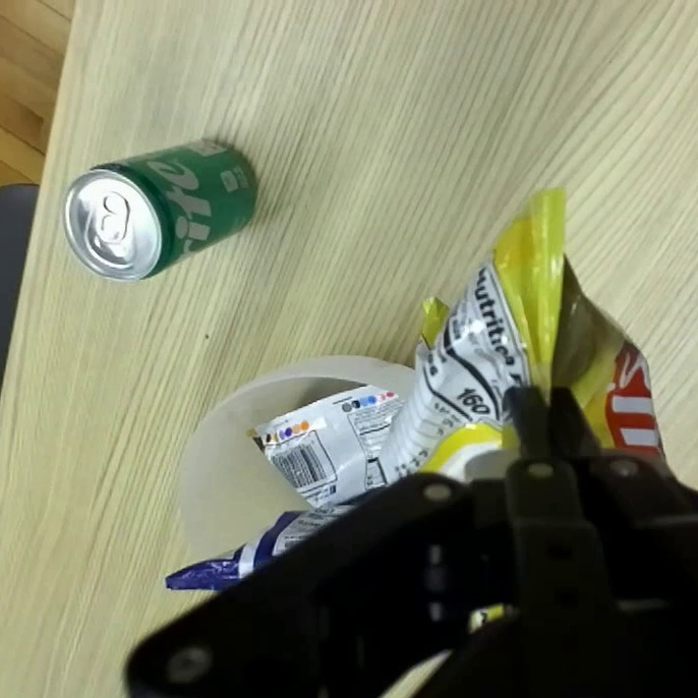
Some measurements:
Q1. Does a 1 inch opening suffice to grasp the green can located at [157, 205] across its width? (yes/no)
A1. no

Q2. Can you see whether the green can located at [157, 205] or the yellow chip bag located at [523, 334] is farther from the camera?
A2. the green can

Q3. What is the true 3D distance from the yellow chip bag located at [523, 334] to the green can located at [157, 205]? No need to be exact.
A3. 9 inches

